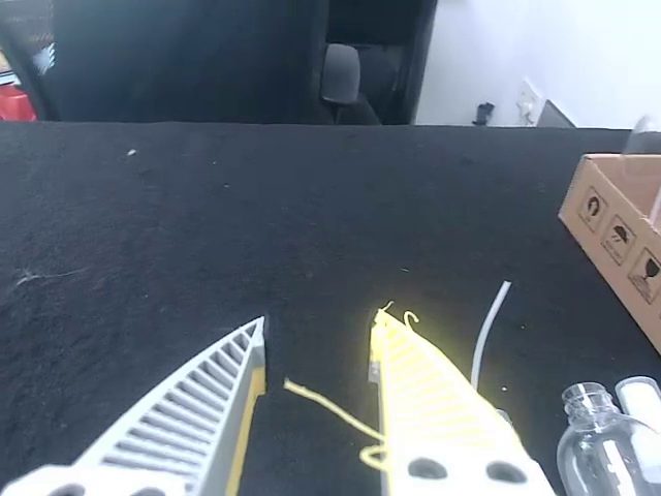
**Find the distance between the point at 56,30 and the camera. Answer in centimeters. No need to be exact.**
About 66 cm from the camera.

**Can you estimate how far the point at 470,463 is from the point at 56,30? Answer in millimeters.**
It's about 781 mm.

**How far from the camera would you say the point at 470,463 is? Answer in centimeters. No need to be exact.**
8 cm from the camera.

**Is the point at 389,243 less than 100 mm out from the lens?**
no

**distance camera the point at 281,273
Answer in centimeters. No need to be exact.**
32 cm or so.

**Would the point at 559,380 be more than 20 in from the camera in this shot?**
no

